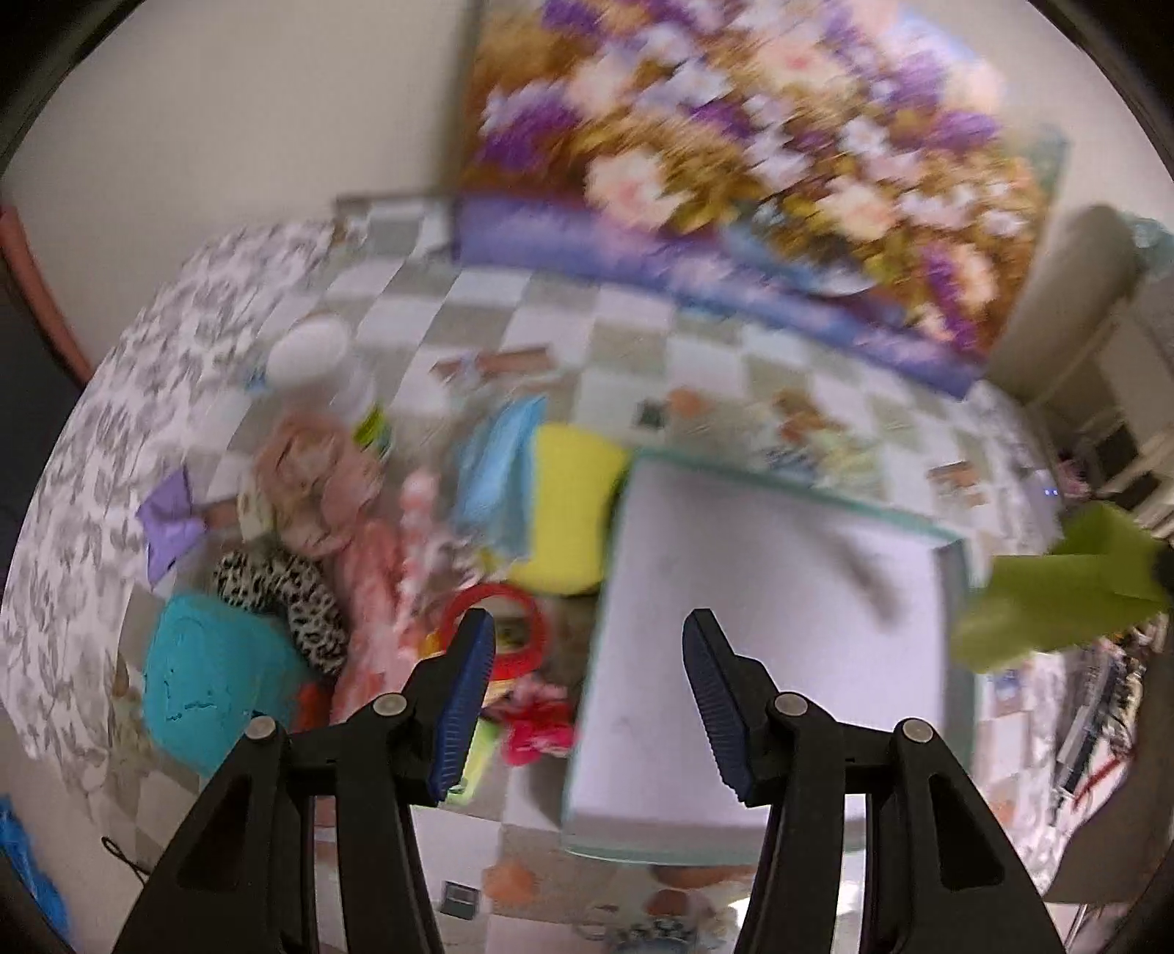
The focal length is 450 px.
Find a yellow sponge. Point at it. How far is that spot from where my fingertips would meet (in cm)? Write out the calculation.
Where the fingertips would meet: at (584, 621), depth ~ 13.1 cm
Yellow sponge: at (580, 468), depth ~ 24.3 cm
Ahead = object depth - fingertip depth = 24.3 - 13.1 = 11.2 cm
Right of the fingertips ~ -0.2 cm
Down from the fingertips ~ -5.4 cm
Distance = sqrt(ahead**2 + right**2 + down**2) = sqrt(11.2**2 + (-0.2)**2 + (-5.4)**2) = 12.4 cm
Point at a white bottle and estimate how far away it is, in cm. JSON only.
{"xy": [315, 365], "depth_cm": 18.6}
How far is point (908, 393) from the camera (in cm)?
37.4
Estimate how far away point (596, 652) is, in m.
0.212
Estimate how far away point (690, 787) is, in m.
0.209
